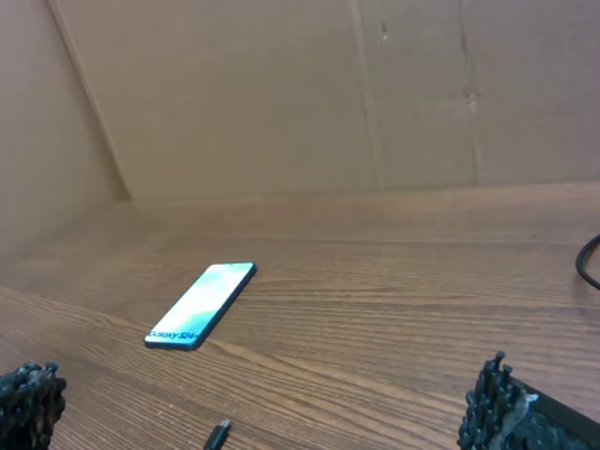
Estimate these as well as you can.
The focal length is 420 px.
Query: Sideways adjustment for the phone?
Result: 9.7 centimeters to the left.
Query: Along the approach axis only, how far from the fingertips to the phone?
Result: 30.2 centimeters.
